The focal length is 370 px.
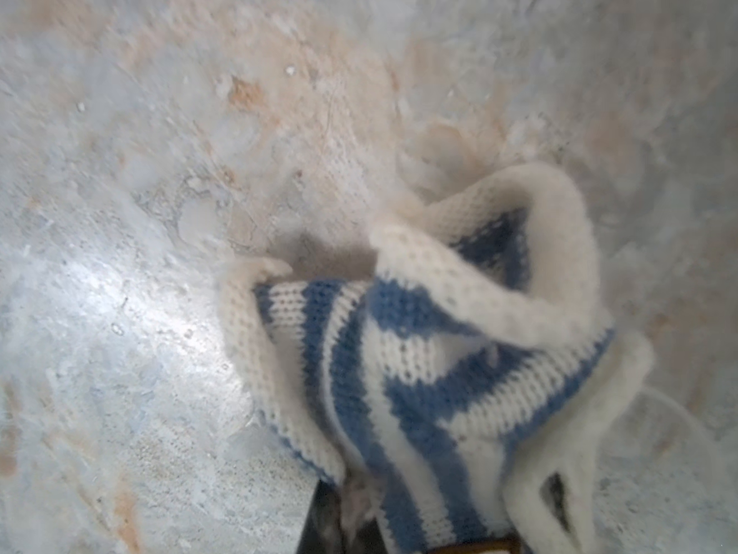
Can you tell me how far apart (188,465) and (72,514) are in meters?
0.042

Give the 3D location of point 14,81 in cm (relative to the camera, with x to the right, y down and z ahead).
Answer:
(-8.8, -4.5, 8.5)

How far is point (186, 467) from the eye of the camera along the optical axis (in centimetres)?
10.6

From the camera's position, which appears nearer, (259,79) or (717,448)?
(259,79)

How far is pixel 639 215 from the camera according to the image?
3.96 inches

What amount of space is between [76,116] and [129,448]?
3.42 inches

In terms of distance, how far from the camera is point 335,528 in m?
0.070

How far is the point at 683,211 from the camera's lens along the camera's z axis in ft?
0.332

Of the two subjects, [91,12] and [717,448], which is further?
[717,448]

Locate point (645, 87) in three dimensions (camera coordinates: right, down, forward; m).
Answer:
(0.064, -0.041, 0.095)

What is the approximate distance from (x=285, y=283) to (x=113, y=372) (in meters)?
0.060

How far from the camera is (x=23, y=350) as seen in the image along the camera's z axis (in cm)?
9.7

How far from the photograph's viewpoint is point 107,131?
0.088 m

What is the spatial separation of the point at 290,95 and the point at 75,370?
9.3cm

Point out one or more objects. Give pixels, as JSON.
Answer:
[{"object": "shirt", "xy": [424, 375]}]

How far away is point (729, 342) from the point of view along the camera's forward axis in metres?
0.108

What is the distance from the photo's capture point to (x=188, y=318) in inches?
3.86
